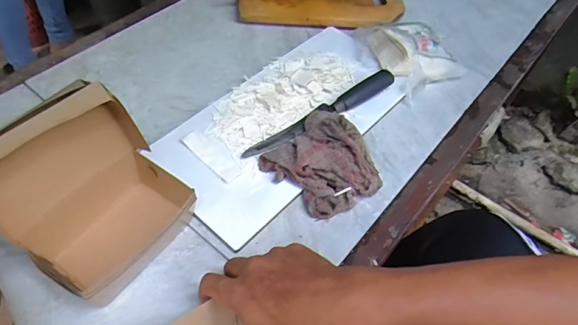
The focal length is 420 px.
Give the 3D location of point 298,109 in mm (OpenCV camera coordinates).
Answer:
(13, -73, 583)

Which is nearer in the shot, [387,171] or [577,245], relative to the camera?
[387,171]

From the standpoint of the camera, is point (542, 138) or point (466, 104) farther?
point (542, 138)

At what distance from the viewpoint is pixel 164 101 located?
0.588 metres

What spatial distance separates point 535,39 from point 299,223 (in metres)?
0.588

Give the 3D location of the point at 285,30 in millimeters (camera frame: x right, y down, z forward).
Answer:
(-7, -224, 717)

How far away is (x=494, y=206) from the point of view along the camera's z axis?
132.0 centimetres

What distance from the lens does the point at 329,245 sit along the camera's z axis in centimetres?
48.2

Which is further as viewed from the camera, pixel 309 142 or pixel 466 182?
pixel 466 182

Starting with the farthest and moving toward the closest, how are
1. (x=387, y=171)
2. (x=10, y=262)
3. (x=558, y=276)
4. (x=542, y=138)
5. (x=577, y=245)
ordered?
(x=542, y=138)
(x=577, y=245)
(x=387, y=171)
(x=10, y=262)
(x=558, y=276)

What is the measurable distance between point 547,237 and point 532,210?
0.100 m

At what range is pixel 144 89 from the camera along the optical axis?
0.597 m

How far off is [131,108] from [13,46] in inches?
36.21

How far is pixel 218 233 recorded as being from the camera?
0.475 m

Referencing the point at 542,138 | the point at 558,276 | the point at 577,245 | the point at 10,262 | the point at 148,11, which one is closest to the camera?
the point at 558,276

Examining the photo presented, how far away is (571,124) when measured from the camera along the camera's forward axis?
139.4cm

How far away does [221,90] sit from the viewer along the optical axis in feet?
2.001

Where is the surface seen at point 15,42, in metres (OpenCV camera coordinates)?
(-0.788, -0.346, 1.219)

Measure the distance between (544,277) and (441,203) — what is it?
0.988 metres

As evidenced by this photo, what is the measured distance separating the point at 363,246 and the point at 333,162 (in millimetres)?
104

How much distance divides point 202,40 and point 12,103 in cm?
28.0

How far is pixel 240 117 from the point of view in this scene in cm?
56.8

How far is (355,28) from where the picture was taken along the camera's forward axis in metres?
0.702
